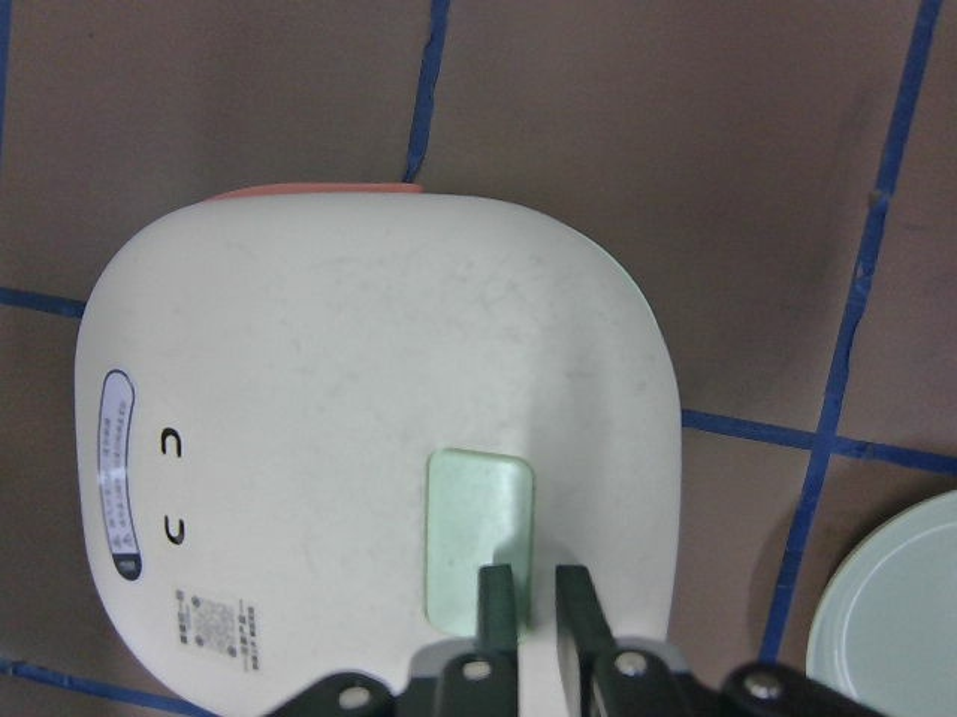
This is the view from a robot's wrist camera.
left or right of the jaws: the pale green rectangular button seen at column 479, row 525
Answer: Left.
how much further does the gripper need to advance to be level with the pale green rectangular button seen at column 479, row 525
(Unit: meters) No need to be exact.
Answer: 0.04 meters.
